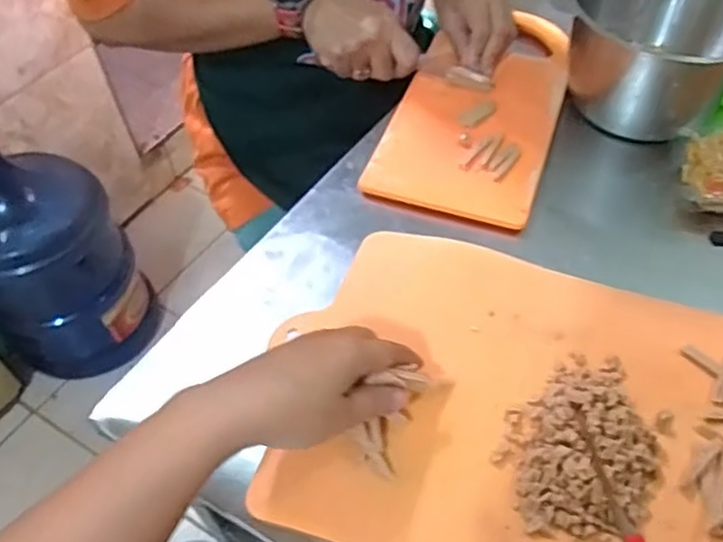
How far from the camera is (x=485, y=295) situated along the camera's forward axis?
1.598ft

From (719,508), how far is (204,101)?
67.2 cm

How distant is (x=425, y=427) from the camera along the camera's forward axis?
16.80 inches

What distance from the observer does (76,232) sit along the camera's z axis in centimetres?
111.0

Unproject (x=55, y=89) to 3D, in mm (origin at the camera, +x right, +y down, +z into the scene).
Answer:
(-560, -334, 1279)

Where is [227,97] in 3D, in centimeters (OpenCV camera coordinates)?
(-15.2, -20.0, 78.1)

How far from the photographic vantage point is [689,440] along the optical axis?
410mm

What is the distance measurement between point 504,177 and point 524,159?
0.030 meters

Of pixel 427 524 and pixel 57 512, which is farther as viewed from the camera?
pixel 427 524

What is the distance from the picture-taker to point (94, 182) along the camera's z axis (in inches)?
45.45

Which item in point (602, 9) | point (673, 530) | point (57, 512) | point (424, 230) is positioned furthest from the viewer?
point (602, 9)

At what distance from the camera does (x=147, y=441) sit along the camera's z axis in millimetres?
327

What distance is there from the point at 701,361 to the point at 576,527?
0.159 meters

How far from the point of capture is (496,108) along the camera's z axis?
0.617 m

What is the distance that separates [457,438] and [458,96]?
34.4 cm

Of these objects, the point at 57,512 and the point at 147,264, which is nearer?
the point at 57,512

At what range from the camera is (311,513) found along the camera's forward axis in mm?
395

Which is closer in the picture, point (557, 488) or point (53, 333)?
point (557, 488)

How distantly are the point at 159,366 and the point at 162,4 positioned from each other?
35.7cm

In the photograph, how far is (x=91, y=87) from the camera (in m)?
1.337

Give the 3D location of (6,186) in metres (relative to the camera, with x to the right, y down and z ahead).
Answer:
(-0.545, -0.130, 1.076)

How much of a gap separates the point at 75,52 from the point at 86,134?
6.78 inches

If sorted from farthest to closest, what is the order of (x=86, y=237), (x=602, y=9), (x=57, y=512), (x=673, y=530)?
(x=86, y=237), (x=602, y=9), (x=673, y=530), (x=57, y=512)
